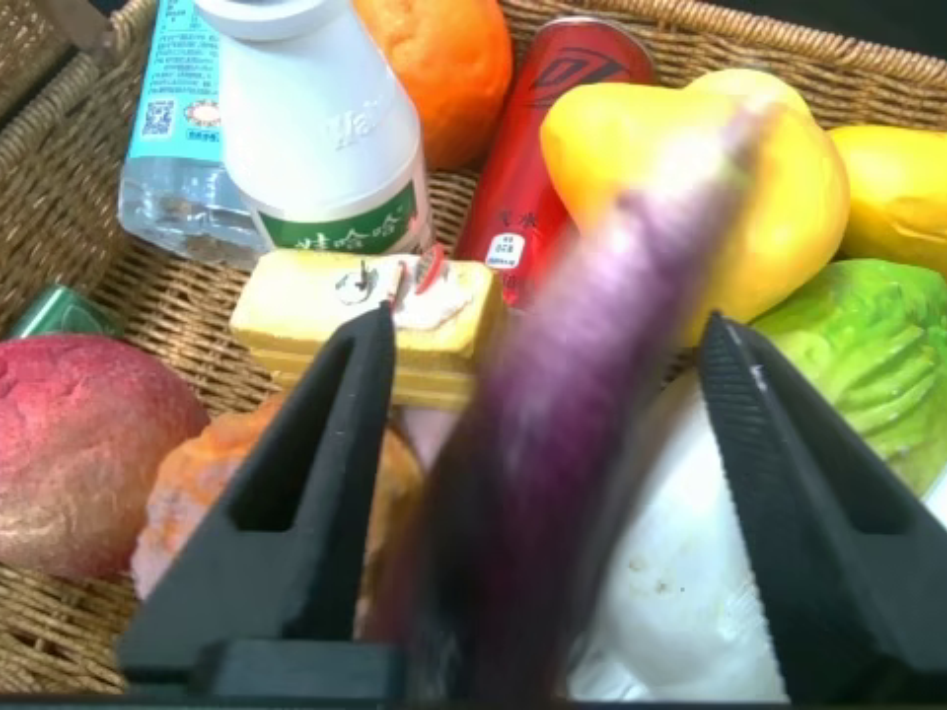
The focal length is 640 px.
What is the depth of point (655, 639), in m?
0.145
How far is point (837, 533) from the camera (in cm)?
8.4
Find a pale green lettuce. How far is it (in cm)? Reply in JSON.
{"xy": [865, 332], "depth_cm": 16.7}
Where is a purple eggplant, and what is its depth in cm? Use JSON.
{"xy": [506, 545], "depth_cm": 14.2}
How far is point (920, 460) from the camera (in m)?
0.157
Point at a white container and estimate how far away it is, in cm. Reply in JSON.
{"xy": [320, 121], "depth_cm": 14.1}
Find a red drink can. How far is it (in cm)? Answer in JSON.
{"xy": [584, 52], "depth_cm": 24.2}
